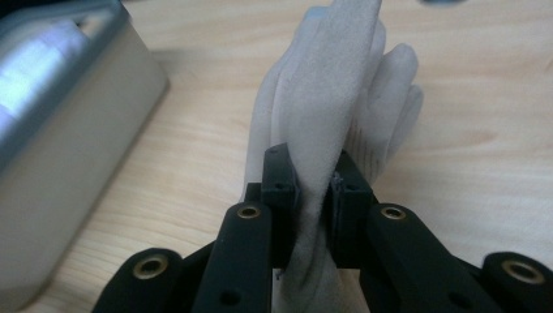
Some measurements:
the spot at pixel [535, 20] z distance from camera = 212 mm.
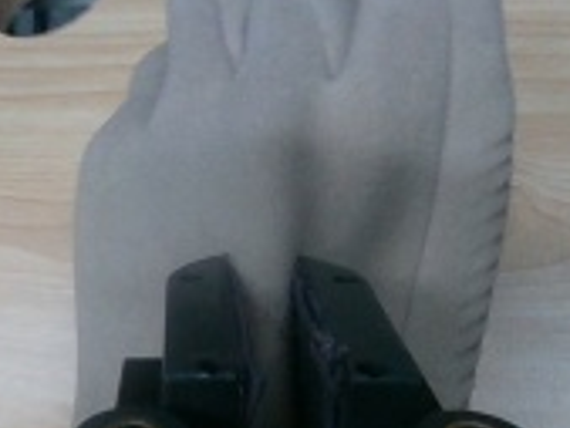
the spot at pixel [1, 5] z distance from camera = 294 mm.
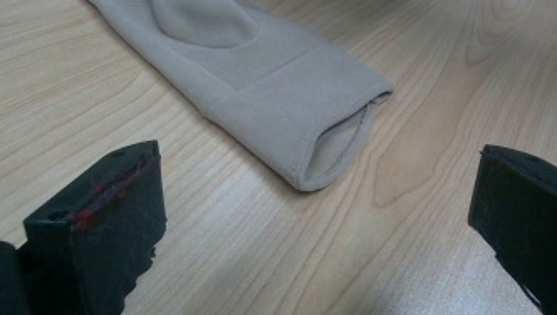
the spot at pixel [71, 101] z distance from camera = 168 mm.
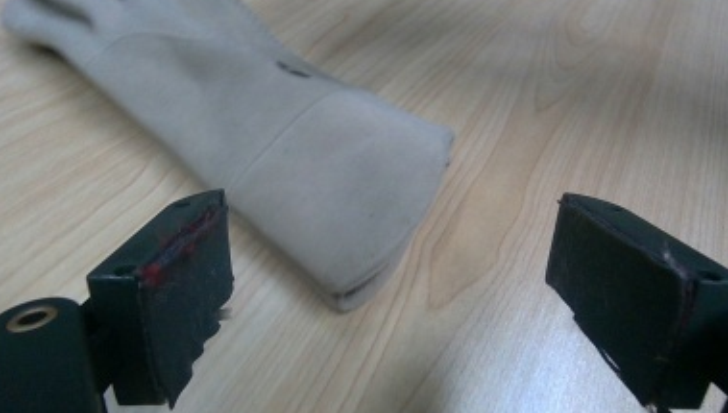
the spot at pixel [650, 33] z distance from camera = 271 mm.
